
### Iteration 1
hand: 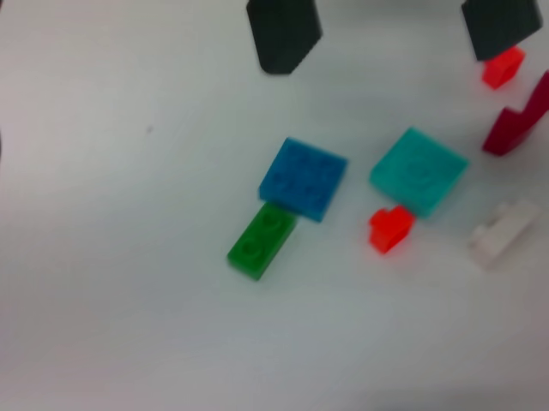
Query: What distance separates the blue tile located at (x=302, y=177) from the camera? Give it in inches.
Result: 9 inches.
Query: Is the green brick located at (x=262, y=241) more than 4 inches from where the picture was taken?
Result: Yep.
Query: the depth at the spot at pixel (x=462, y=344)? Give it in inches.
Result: 8 inches.
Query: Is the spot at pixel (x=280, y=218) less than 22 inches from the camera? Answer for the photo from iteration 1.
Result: Yep.
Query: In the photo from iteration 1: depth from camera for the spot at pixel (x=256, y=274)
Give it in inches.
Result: 9 inches.

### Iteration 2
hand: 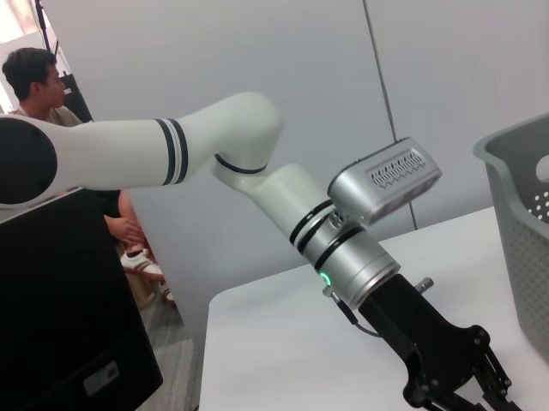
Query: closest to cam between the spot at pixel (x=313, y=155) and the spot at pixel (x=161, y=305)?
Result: The spot at pixel (x=313, y=155).
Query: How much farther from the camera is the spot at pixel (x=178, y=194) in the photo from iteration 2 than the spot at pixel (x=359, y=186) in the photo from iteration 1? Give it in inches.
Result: 20 inches.

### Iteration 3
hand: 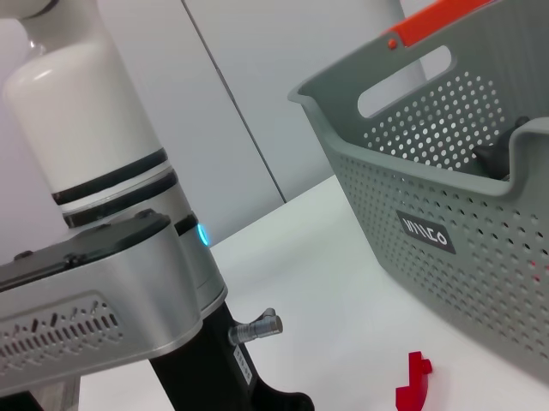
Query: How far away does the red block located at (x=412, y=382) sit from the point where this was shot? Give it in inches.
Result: 14 inches.
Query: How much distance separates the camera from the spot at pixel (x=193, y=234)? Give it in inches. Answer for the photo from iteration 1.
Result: 9 inches.
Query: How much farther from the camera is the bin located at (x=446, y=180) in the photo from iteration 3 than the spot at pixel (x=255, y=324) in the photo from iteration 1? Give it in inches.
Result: 2 inches.
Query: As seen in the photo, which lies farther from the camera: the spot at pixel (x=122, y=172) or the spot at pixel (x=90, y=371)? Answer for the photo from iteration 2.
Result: The spot at pixel (x=90, y=371).
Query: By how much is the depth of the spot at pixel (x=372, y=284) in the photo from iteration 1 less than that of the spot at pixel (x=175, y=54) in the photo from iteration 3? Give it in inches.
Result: 18 inches.
